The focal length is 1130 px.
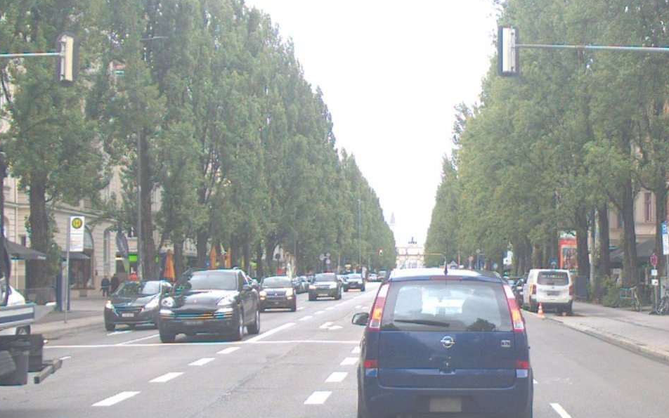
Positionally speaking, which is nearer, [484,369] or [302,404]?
[484,369]

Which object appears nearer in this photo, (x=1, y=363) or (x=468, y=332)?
(x=468, y=332)

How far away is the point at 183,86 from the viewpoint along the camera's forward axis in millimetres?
72810

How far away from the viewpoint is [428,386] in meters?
9.83

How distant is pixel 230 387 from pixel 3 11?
28.3m

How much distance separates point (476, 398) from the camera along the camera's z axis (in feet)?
32.1

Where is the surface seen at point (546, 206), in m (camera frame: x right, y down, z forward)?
(13.60, -0.16, 72.14)

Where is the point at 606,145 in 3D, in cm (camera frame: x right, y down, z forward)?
(1162, -261, 4784)

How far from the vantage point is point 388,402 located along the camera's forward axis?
991cm

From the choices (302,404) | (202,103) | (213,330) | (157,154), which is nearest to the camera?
(302,404)

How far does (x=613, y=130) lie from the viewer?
158ft

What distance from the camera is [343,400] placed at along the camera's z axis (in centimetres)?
1447

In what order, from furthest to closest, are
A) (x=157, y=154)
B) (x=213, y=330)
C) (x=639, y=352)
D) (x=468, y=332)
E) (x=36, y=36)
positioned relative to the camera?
(x=157, y=154), (x=36, y=36), (x=213, y=330), (x=639, y=352), (x=468, y=332)

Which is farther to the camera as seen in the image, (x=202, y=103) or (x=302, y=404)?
(x=202, y=103)

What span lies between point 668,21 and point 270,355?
1619 cm

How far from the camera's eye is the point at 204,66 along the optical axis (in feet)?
261

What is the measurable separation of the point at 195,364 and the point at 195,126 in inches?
2378

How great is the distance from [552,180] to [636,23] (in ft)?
86.1

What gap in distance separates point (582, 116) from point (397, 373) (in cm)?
4674

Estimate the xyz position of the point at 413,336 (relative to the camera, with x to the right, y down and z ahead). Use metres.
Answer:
(0.69, 1.07, 9.95)

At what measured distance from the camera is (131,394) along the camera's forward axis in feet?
51.0

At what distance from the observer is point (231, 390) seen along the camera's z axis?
15.8 m

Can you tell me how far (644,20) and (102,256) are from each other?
54764 mm
